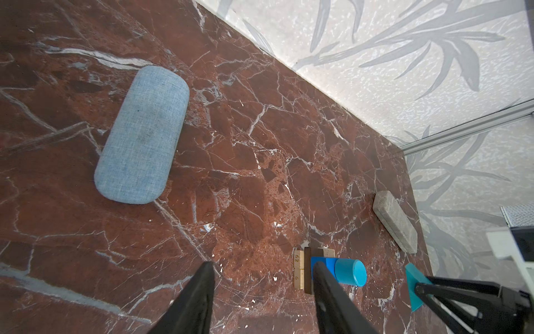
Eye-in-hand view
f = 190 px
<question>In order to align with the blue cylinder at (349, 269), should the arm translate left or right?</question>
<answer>Confirmed: right.</answer>
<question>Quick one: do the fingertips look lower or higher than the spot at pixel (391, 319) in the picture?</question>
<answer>In the picture, the fingertips appear higher than the spot at pixel (391, 319).</answer>
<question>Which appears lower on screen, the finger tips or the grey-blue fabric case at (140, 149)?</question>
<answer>In the picture, the finger tips appear lower than the grey-blue fabric case at (140, 149).</answer>
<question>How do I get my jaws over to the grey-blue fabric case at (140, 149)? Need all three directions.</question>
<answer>It needs 12.5 cm left, 1.8 cm up and 11.7 cm forward.</answer>
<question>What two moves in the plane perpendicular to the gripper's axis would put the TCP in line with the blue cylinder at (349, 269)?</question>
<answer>In gripper coordinates, pointing the fingers straight at the blue cylinder at (349, 269) calls for a shift of 11.2 cm right and 13.7 cm down.</answer>
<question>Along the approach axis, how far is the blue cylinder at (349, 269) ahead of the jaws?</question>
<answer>10.2 cm or so.</answer>
